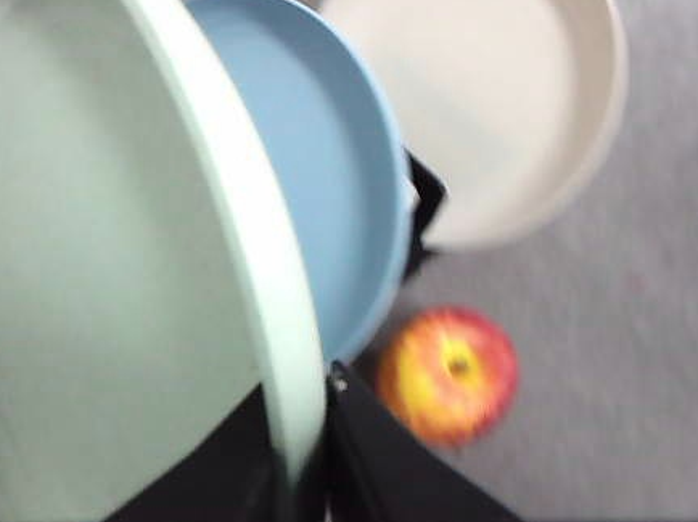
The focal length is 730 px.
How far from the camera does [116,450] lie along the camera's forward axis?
7.61 inches

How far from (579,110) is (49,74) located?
1.032 ft

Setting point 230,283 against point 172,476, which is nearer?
point 172,476

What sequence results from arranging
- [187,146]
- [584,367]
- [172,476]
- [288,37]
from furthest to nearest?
[584,367]
[288,37]
[187,146]
[172,476]

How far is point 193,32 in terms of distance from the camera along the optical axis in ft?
0.349

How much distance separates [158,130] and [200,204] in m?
0.019

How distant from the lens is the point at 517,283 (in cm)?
49.4

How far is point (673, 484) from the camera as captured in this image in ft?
1.421

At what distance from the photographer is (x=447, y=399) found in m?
0.375

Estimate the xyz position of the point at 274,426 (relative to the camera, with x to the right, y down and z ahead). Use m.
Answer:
(-0.010, 0.022, 0.098)

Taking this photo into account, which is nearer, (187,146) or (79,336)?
(187,146)

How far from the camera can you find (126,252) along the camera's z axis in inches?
6.81

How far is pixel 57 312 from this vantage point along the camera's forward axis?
199 millimetres

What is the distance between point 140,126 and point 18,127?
5.3 centimetres

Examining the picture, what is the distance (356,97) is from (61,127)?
16.2cm

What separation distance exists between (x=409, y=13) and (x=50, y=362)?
340 mm

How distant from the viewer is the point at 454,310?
1.302 ft

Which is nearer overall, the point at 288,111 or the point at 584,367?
the point at 288,111

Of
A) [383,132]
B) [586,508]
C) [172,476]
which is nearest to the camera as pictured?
[172,476]

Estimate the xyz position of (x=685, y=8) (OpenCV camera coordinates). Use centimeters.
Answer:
(31.8, -24.0, 70.6)

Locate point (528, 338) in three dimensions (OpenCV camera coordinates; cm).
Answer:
(11.3, 4.9, 47.2)

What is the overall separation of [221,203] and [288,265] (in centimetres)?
1.4

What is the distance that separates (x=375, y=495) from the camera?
8.9cm
